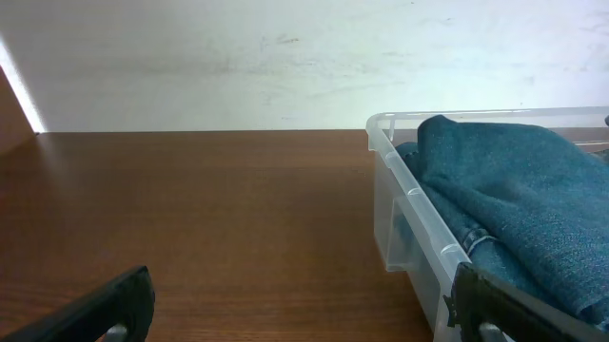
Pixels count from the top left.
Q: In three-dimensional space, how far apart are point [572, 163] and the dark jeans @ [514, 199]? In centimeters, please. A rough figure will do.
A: 9 centimeters.
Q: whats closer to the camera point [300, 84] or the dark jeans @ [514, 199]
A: The dark jeans @ [514, 199].
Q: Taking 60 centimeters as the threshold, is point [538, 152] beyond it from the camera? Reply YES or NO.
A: NO.
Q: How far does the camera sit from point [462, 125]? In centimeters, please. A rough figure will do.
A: 26 centimeters.
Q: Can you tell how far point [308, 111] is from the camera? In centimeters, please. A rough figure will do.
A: 61 centimeters.
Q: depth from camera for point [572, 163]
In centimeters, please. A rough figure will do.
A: 24 centimeters.
